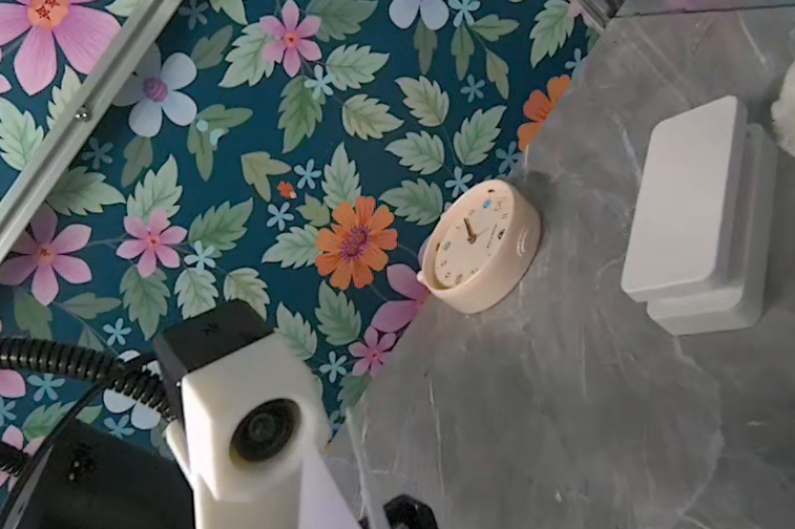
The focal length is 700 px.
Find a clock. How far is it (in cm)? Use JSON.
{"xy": [488, 232], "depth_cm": 67.0}
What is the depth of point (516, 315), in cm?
63.0
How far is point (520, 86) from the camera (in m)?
0.83
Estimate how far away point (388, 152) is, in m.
0.80
